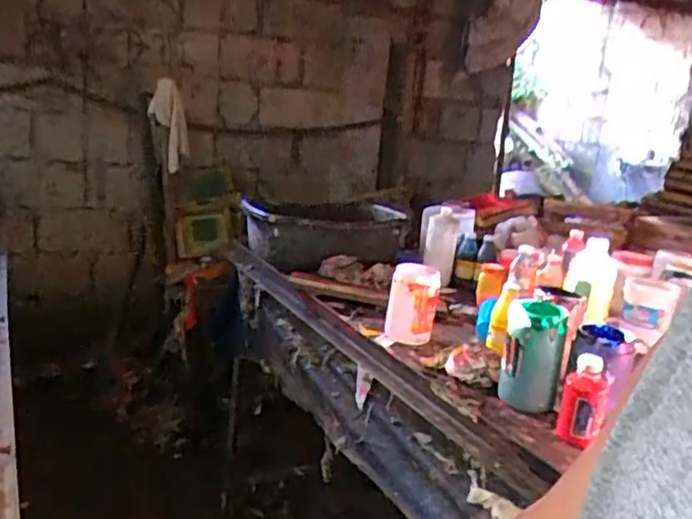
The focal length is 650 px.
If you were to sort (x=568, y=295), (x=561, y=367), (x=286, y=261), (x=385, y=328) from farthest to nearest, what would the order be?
(x=286, y=261) → (x=385, y=328) → (x=568, y=295) → (x=561, y=367)

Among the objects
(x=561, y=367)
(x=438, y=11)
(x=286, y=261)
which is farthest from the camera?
(x=438, y=11)

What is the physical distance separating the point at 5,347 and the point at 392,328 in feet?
2.324

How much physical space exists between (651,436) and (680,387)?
0.087 ft

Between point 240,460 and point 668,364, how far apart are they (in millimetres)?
1925

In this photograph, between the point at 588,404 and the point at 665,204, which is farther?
the point at 665,204

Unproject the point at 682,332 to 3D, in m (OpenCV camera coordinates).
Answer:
(0.163, 0.035, 0.314)

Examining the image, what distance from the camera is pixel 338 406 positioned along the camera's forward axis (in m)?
1.350

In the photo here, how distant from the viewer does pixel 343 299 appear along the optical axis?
1453 mm

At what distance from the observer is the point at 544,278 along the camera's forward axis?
1496 mm

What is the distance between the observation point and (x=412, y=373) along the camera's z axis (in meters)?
1.110

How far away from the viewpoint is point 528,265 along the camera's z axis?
1453 millimetres

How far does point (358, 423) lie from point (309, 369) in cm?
22.4

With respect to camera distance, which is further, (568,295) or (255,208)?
(255,208)

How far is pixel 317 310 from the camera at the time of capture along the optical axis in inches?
55.68

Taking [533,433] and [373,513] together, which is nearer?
[533,433]

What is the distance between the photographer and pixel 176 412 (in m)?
2.504

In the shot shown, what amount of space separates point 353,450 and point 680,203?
149.5 centimetres

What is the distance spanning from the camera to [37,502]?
6.551ft

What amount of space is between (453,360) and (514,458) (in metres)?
0.274

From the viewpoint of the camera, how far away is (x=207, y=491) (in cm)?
206.0

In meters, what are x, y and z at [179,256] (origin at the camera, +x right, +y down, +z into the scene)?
(-0.651, -0.011, 2.528)

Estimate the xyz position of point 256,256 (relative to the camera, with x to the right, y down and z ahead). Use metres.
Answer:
(-0.238, -0.008, 1.720)
